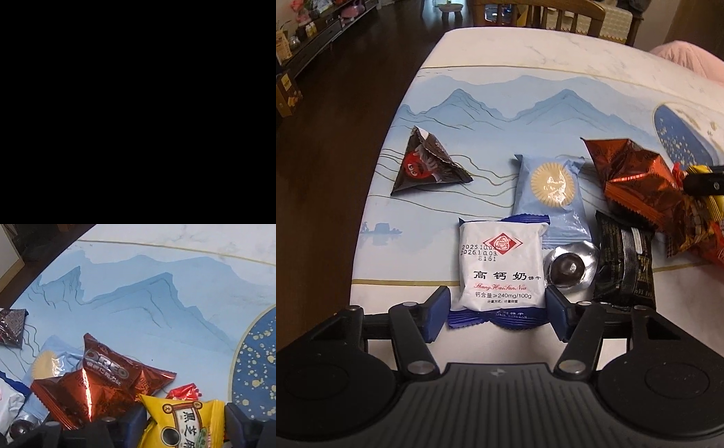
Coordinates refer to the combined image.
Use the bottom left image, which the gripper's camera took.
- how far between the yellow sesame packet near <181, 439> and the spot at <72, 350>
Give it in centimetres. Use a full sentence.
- The vector from the yellow sesame packet near <181, 439> to the spot at <72, 350> has a length of 15.7 cm.
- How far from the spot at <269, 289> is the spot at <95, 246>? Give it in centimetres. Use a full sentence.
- The distance separating the spot at <95, 246> and the spot at <269, 289> is roughly 26.2 cm.
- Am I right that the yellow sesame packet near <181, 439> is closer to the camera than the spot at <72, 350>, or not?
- Yes
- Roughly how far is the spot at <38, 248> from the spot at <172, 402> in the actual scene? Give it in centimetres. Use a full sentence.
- Between the spot at <38, 248> and the spot at <172, 402>, the distance is 216.7 cm.
